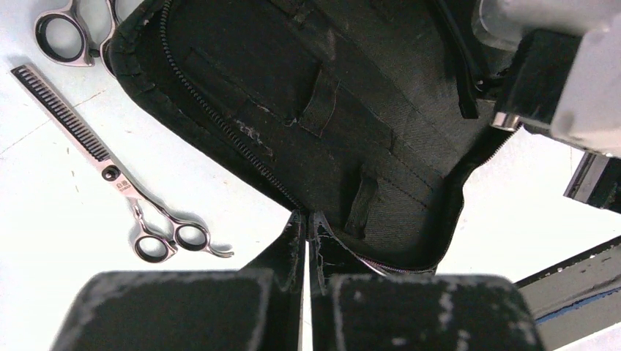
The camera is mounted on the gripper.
Question: How far is the spot at 4,171 from where the picture was taken?
Answer: Roughly 19.2 cm.

Question: How far is the spot at 83,196 from where the picture was taken?
Answer: Roughly 20.6 cm.

Question: How far is the spot at 31,235 from where the picture was taken?
Answer: Roughly 21.2 cm.

Question: How far is the spot at 504,206 from where the picture was taken?
Answer: Roughly 26.1 cm.

Question: How far is the spot at 367,155 from where the picture was taken?
Answer: Roughly 20.3 cm.

Question: How far is the spot at 101,104 from where the picture was taken?
Answer: Roughly 18.5 cm.

Question: I'd like to know the distance between the spot at 504,206 and the spot at 250,210.
Answer: Roughly 20.8 cm.

